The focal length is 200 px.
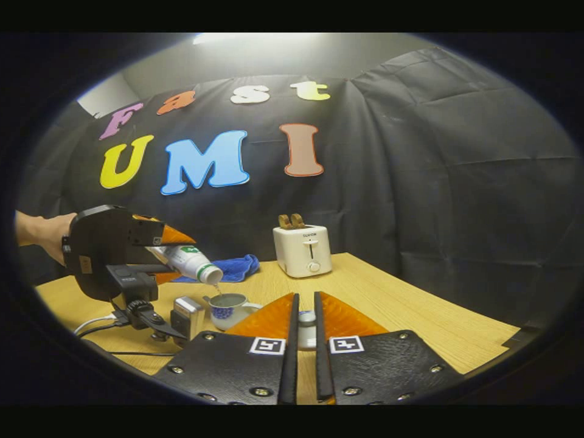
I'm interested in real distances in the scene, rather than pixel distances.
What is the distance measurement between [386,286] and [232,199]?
583mm

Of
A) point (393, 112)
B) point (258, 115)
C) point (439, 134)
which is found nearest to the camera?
point (439, 134)

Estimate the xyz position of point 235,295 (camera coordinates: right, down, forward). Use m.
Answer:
(-0.088, 0.132, 0.266)

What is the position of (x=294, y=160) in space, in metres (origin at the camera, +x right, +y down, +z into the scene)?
(0.008, -0.258, 0.716)

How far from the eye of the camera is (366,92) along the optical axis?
0.695 meters

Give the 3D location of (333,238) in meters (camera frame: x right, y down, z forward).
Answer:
(0.162, 0.084, 0.735)

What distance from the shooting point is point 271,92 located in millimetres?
741

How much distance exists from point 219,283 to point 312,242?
288 millimetres

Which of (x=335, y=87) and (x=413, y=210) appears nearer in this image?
(x=413, y=210)

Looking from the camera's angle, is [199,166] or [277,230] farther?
[199,166]

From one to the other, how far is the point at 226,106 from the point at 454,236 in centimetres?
104.0

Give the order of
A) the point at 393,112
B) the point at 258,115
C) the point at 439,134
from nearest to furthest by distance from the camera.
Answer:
the point at 439,134 → the point at 393,112 → the point at 258,115

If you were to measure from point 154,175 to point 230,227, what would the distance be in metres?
0.425

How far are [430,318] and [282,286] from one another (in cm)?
33.9

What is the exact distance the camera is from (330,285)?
1.346ft

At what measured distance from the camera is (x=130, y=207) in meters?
0.614

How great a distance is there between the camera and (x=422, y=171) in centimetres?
49.2

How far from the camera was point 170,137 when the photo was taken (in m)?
0.657

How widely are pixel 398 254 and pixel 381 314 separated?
1.356ft

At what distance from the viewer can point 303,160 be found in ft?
2.367

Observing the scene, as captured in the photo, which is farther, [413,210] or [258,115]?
[258,115]

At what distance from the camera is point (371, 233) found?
662mm

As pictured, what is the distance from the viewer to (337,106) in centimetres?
77.2
